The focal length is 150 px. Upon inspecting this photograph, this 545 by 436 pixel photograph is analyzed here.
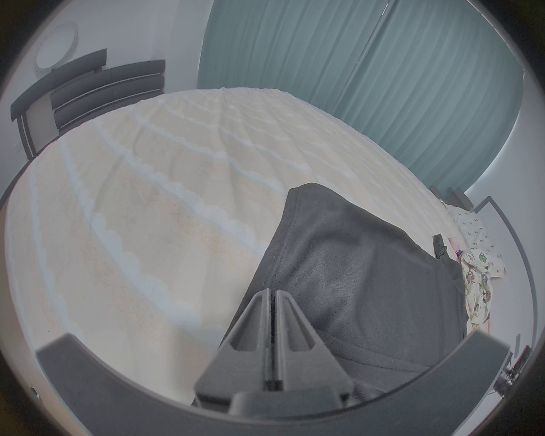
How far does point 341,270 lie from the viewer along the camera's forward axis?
124 millimetres

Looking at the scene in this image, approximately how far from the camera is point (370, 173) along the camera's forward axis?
345 millimetres

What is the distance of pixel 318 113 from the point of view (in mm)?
679

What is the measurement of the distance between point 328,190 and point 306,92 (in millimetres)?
1466

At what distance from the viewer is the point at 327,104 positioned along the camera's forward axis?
1.073 metres

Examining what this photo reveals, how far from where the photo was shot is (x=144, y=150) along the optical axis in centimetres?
15.3

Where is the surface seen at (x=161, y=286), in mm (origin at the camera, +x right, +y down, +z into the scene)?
(-77, 48, 83)

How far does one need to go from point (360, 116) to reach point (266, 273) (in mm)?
1521

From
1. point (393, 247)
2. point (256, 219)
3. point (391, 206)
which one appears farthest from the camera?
point (391, 206)

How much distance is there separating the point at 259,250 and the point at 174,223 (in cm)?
7.7

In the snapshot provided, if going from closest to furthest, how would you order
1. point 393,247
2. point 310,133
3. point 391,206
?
point 393,247 → point 391,206 → point 310,133

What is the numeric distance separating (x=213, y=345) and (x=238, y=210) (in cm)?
11.2

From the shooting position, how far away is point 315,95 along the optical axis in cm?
106.6

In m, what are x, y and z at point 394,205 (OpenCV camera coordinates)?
(0.286, -0.029, 0.282)

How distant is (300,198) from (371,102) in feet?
4.764

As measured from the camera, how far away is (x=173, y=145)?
17.7cm

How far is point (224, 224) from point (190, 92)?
1.507ft

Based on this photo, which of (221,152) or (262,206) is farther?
(221,152)

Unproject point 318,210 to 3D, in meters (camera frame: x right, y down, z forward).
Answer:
(0.049, -0.008, 0.152)

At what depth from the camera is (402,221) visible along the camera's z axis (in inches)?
9.89

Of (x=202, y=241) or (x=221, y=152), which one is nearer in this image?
(x=202, y=241)

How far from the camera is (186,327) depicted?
7.4 cm

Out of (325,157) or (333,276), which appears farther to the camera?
(325,157)
